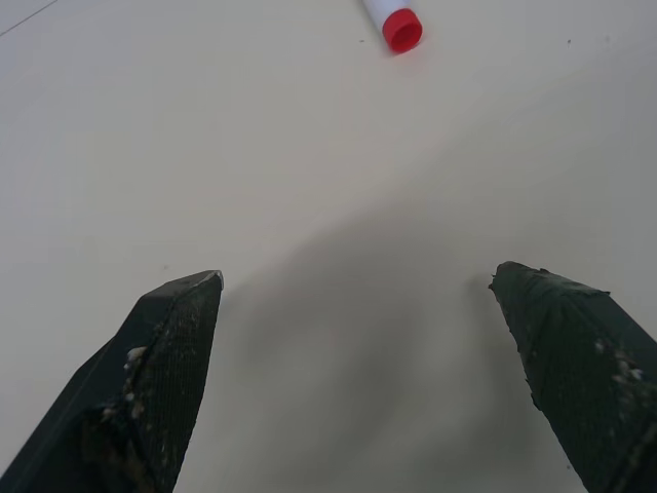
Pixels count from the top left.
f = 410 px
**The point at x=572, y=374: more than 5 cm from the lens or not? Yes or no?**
yes

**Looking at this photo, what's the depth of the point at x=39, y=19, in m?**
0.214 m

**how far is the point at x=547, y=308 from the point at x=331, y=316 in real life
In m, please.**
0.061 m

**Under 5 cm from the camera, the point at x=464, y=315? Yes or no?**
no

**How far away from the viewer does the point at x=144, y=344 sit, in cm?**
6.3 cm

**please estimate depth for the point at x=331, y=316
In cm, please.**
12.1 cm

